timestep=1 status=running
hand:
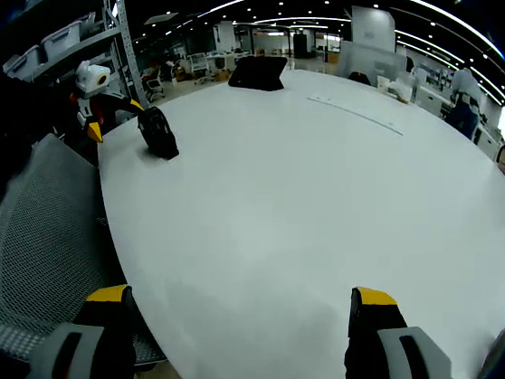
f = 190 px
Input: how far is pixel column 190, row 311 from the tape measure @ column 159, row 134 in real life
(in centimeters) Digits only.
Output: 28.3
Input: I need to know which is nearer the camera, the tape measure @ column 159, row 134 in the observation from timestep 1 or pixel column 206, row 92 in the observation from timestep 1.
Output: tape measure @ column 159, row 134 in the observation from timestep 1
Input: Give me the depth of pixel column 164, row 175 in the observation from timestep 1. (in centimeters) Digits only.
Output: 27.6
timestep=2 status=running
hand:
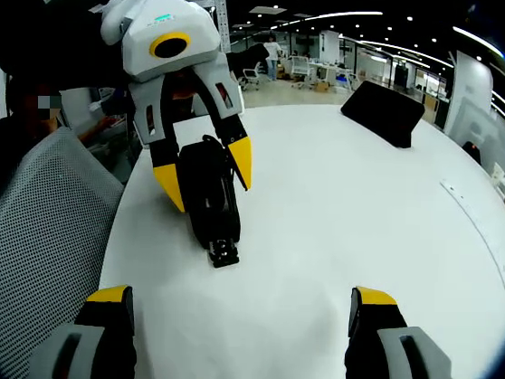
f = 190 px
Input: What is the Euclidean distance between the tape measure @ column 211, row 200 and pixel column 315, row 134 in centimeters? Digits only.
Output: 29.2
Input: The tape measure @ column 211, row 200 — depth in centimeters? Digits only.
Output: 15.6
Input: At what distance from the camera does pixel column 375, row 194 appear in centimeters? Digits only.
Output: 22.9
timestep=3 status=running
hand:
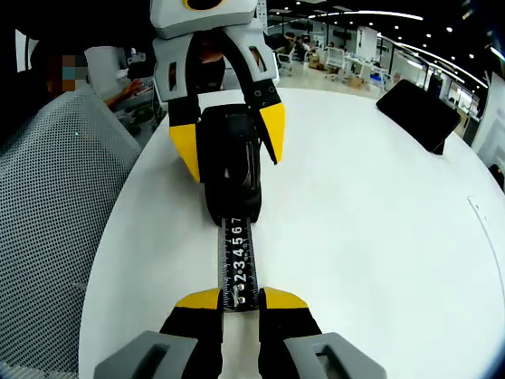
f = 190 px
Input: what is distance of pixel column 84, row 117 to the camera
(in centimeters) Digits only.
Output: 17.7
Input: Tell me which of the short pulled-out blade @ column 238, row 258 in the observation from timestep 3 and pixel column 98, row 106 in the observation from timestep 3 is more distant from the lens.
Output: pixel column 98, row 106 in the observation from timestep 3
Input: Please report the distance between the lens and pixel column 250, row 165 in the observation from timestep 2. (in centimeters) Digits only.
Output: 17.3
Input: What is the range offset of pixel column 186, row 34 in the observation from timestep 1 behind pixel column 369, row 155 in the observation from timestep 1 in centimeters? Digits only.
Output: 359.0
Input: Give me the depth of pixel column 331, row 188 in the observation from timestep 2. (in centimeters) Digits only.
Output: 24.3
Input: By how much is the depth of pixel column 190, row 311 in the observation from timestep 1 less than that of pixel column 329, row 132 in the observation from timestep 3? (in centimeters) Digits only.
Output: 14.9
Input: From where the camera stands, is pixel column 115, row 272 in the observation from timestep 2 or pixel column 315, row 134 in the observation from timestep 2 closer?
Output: pixel column 115, row 272 in the observation from timestep 2
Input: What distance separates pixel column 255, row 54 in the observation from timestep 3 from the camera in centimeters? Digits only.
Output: 12.5
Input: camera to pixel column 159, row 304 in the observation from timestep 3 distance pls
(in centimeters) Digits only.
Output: 11.6
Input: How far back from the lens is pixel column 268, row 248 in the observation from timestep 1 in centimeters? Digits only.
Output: 18.0
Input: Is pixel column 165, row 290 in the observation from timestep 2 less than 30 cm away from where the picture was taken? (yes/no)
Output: yes
